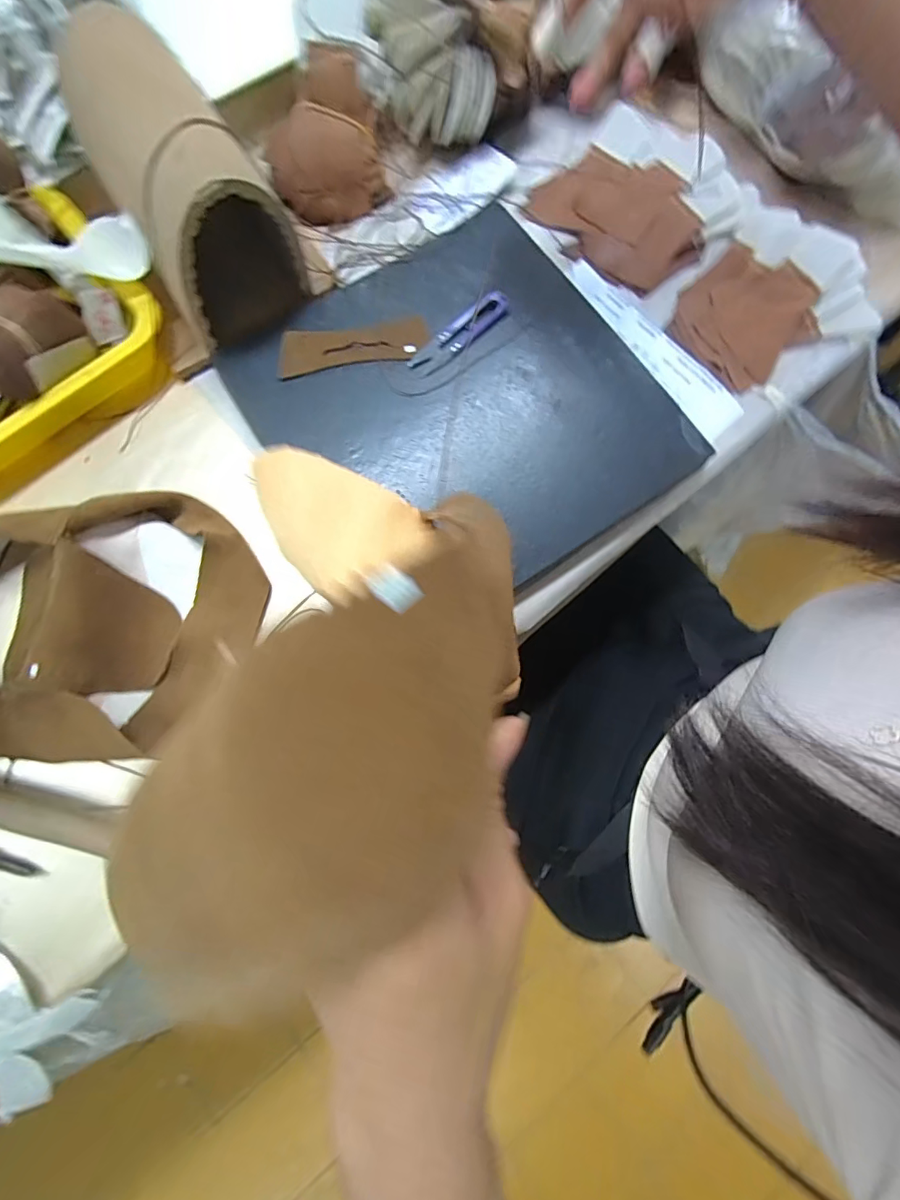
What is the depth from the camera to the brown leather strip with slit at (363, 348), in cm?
40.5
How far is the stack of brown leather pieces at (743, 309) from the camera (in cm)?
42.7
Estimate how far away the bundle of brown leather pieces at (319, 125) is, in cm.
42.2
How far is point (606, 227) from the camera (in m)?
0.442
